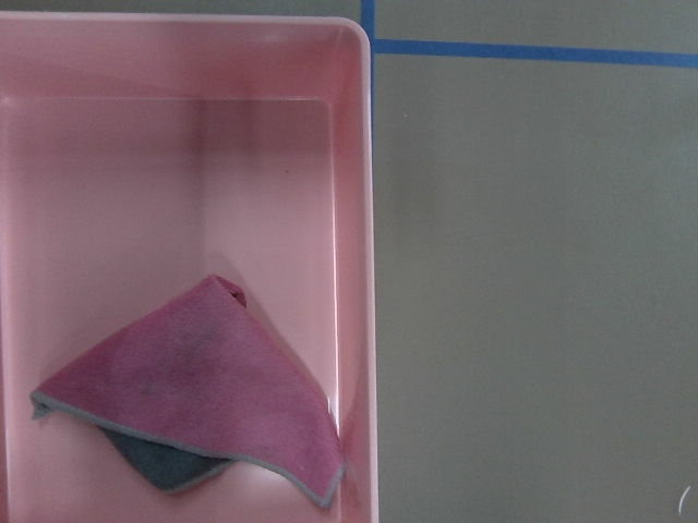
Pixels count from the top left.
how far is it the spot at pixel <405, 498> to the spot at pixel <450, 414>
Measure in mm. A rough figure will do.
Just about 69 mm.

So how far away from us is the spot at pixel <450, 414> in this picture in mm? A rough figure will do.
367 mm, roughly.

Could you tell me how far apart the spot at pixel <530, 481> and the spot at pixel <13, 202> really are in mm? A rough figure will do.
About 412 mm apart.

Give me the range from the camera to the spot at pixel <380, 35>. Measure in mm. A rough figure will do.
Roughly 359 mm.

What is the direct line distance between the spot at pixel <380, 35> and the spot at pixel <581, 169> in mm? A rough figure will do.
The distance is about 178 mm.

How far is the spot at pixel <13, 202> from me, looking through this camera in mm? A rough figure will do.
Its depth is about 332 mm.

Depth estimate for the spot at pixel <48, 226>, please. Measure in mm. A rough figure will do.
It's roughly 334 mm from the lens.

